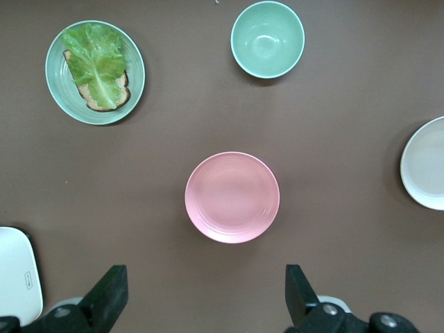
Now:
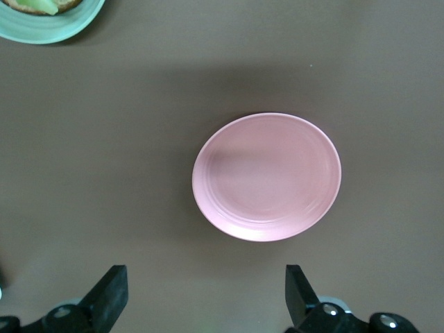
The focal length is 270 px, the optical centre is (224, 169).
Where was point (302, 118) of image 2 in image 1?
[249, 155]
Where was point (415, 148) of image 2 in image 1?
[324, 169]
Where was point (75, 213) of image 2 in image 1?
[107, 232]
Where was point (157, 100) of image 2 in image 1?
[163, 151]
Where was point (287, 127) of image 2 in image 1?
[241, 161]
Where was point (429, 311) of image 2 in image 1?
[384, 308]
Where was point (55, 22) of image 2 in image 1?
[111, 114]
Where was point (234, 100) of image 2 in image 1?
[208, 148]
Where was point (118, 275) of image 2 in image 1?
on the gripper
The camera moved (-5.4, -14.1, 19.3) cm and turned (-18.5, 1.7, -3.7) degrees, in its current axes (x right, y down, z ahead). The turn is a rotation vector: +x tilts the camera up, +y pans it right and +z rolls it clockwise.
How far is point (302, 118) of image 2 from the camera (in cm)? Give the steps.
Match in image 1: (249, 155)
Lens distortion: small
Without the rotation = (249, 155) rotated by (18.5, -1.7, 3.7) degrees = (246, 65)
Shift in x = 246 − 302 = -56 px
Pixels from centre = 246 − 224 = 22 px
Depth = (focal length × move right − pixels from centre × move ahead) / shift = (270 × (-5.4) − 22 × 19.3) / (-56) = (-1458 − 424.6) / (-56) = -1882.6 / (-56) = 33.6 cm
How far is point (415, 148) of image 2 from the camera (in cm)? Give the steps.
Match in image 1: (324, 169)
Lens distortion: small
Without the rotation = (324, 169) rotated by (18.5, -1.7, 3.7) degrees = (322, 86)
Shift in x = 322 − 415 = -93 px
Pixels from centre = 322 − 224 = 98 px
Depth = (focal length × move right − pixels from centre × move ahead) / shift = (270 × (-5.4) − 98 × 19.3) / (-93) = (-1458 − 1891.4) / (-93) = -3349.4 / (-93) = 36.0 cm
